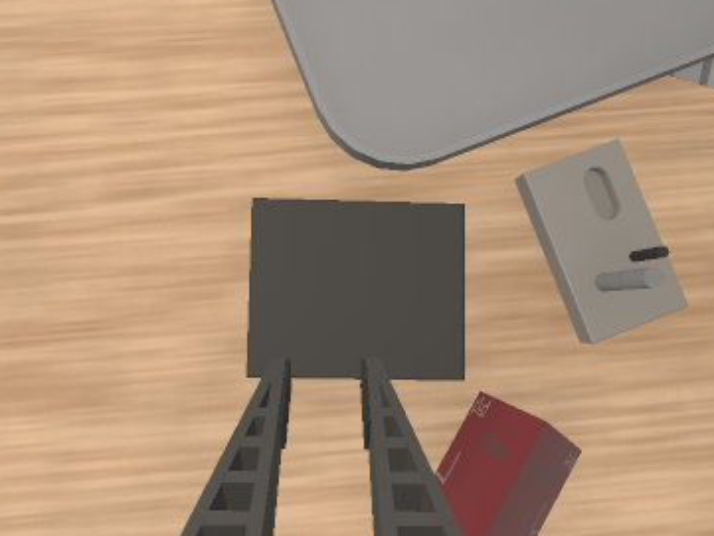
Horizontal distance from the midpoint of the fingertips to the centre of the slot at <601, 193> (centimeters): 13
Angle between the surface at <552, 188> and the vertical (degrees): 90
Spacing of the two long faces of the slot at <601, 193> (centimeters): 1
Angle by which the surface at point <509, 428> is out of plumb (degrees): 0
